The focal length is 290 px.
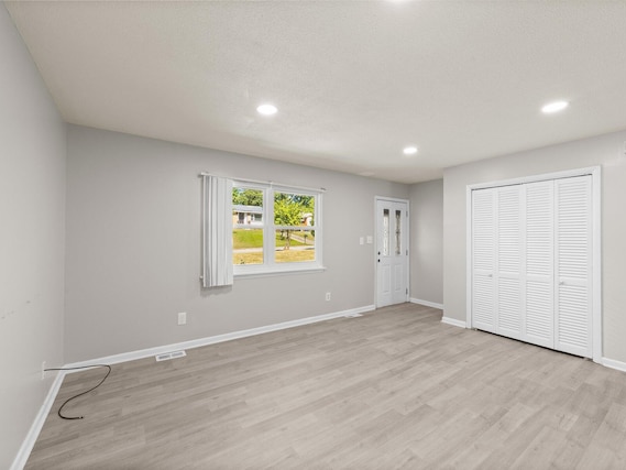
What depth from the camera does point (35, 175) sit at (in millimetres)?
1894

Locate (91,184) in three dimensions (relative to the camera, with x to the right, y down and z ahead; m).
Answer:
(-2.32, -0.53, 2.92)

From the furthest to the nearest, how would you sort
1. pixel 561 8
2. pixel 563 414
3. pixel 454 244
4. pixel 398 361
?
pixel 454 244, pixel 398 361, pixel 563 414, pixel 561 8

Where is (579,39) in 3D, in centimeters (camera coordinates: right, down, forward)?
(151, -112, 174)

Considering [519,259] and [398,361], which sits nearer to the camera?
[398,361]

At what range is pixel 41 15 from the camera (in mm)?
1458

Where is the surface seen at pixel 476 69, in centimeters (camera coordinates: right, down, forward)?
(110, -112, 204)

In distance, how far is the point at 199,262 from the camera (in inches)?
141

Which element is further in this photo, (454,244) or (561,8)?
(454,244)

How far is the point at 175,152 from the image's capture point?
11.3 ft

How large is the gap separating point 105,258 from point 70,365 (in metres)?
1.10

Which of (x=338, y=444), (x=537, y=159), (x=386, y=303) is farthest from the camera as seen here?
(x=386, y=303)

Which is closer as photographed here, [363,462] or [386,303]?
[363,462]

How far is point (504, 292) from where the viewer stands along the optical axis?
4153 mm

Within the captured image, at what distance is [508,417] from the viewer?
7.46 ft

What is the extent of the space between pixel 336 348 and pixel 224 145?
112 inches

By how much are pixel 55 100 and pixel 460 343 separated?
499 centimetres

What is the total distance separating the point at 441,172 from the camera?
510cm

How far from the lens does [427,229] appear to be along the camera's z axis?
19.6 feet

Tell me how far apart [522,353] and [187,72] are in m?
4.46

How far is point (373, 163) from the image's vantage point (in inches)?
178

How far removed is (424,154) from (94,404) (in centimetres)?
447

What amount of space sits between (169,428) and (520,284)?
14.1 ft
